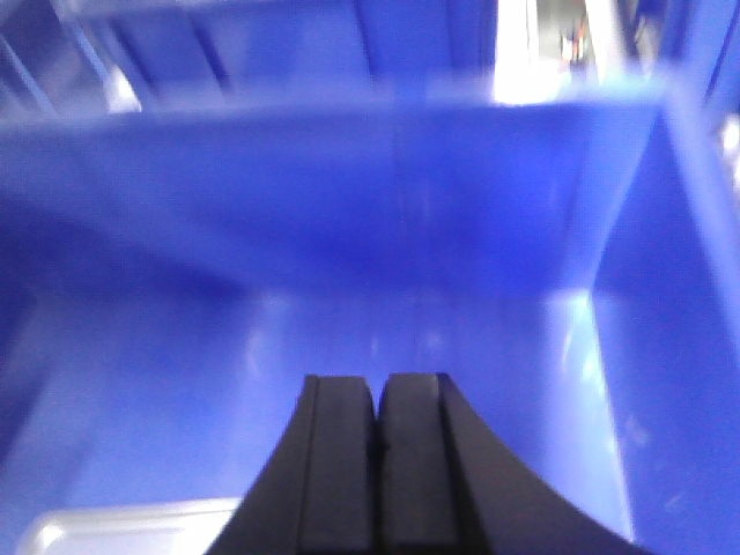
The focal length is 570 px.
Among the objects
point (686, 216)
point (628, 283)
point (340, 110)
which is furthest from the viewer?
point (628, 283)

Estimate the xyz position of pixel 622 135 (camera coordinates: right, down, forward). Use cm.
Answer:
(12.8, -6.3, 29.3)

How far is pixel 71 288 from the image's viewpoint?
0.445m

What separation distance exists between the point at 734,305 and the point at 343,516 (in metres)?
0.210

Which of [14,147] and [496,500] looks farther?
[14,147]

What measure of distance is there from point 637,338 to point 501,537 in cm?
29.1

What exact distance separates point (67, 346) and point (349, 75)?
0.311m

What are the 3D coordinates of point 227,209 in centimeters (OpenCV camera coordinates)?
(-9.1, -3.1, 36.3)

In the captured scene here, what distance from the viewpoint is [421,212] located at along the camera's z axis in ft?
1.141

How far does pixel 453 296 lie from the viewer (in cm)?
41.2

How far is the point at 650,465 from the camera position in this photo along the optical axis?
301mm

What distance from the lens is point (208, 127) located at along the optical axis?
0.312m

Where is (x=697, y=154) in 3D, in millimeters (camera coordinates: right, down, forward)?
(151, -48, 265)

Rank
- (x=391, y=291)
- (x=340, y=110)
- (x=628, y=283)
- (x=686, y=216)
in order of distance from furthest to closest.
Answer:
(x=391, y=291)
(x=628, y=283)
(x=340, y=110)
(x=686, y=216)

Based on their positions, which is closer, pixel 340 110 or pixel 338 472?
pixel 338 472

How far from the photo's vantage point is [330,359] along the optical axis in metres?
0.404

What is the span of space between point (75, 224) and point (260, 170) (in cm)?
14.6

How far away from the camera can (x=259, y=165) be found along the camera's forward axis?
33.0 cm

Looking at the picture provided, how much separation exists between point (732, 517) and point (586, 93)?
7.68 inches

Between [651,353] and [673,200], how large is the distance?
3.23 inches

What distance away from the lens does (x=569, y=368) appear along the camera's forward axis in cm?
37.3

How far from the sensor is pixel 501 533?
0.067m
